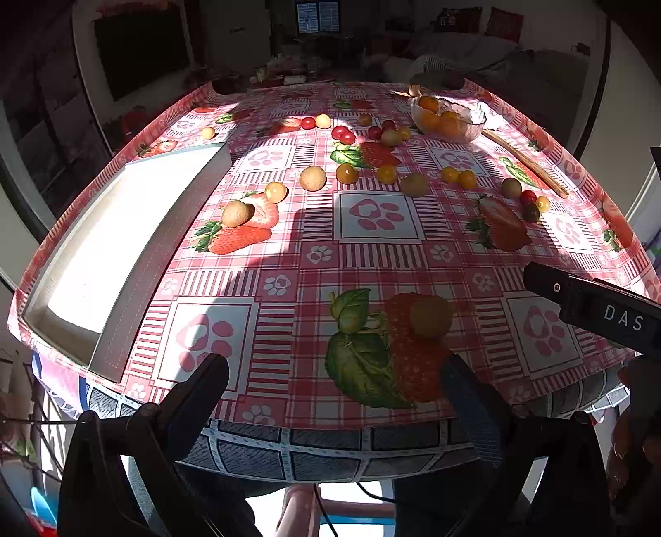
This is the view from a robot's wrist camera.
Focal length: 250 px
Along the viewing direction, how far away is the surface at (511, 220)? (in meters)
0.214 metres
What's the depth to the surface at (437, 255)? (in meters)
0.187 metres
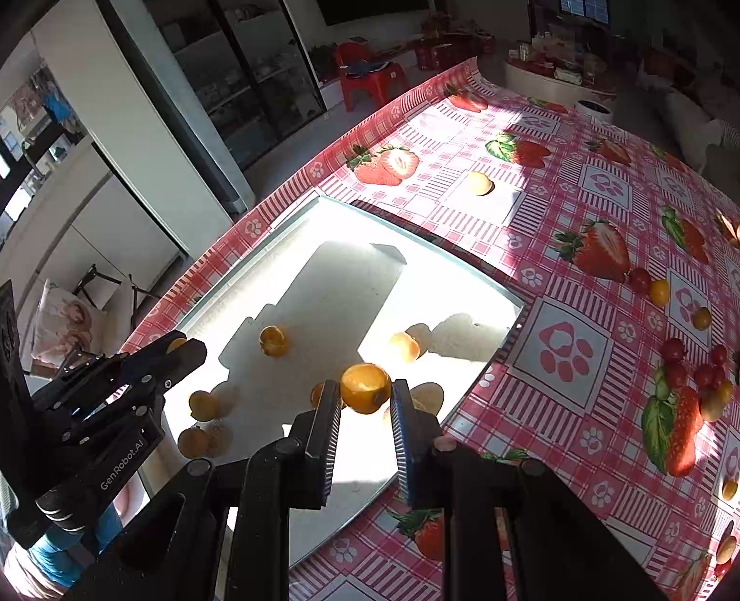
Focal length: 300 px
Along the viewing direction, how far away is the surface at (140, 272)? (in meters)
1.079 metres
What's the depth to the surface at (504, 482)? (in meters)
0.063 metres
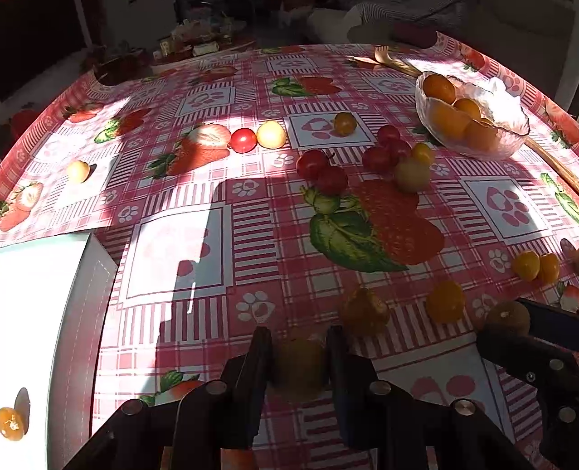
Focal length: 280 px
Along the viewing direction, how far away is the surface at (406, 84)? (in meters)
0.335 metres
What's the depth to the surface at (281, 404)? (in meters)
0.106 metres
